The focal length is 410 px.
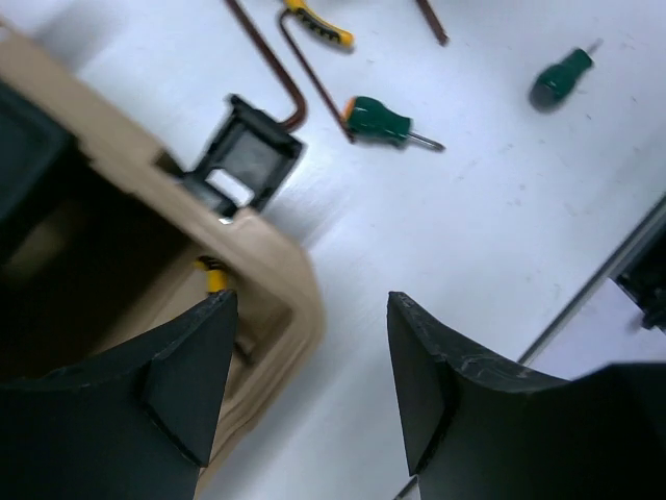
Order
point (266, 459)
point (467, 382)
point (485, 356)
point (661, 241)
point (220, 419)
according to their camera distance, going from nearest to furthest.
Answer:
point (467, 382), point (485, 356), point (220, 419), point (266, 459), point (661, 241)

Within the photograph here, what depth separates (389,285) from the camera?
0.376 m

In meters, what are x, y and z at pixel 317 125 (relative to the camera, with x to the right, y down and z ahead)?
(-0.007, -0.121, 0.384)

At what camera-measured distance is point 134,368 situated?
0.251 ft

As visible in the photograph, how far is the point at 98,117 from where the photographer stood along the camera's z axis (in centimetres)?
20.0

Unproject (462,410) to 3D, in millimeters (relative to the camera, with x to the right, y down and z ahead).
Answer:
(23, 26, 67)

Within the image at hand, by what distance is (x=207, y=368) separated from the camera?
11.5 cm

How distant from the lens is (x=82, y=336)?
1.163ft

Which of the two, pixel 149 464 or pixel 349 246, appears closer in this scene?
pixel 149 464

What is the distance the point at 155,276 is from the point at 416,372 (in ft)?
1.027

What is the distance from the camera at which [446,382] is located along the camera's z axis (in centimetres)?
7.6

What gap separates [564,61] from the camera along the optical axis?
377mm

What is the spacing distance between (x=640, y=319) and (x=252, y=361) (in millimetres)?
377

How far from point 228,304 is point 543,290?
1.127 ft

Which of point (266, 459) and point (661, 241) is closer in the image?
point (266, 459)

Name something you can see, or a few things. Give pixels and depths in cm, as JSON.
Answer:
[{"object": "tan case", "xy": [276, 266], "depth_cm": 19.9}, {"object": "green screwdriver", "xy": [381, 120], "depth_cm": 36.0}]

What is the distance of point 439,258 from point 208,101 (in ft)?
0.855

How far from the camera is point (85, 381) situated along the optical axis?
6.7 cm
